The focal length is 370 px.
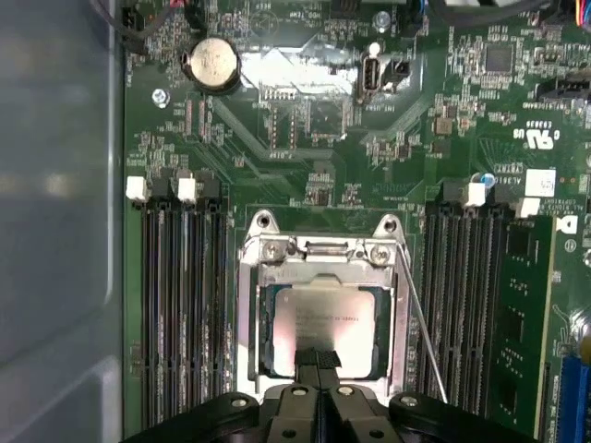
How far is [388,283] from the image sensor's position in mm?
160

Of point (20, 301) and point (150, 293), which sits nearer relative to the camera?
point (20, 301)

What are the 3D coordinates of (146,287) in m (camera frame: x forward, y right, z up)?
(0.164, -0.067, -0.028)

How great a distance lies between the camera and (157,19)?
0.459ft

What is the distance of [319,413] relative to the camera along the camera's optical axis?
0.117 m

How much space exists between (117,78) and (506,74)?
0.170 metres

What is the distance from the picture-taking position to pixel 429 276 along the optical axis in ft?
0.536

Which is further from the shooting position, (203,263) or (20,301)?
(203,263)

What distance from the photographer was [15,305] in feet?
0.347

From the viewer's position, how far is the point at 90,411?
153 millimetres

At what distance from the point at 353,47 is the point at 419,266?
0.332 ft

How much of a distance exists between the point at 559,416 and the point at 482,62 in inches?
6.59

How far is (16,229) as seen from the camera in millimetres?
105

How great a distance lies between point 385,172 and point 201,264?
92 mm

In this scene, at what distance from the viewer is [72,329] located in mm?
133

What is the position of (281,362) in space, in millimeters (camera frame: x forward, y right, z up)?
(161, -6, -60)

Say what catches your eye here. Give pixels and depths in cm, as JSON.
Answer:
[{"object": "cpu", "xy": [323, 313], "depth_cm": 15.9}, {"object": "thin lever", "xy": [424, 327], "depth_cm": 16.5}]
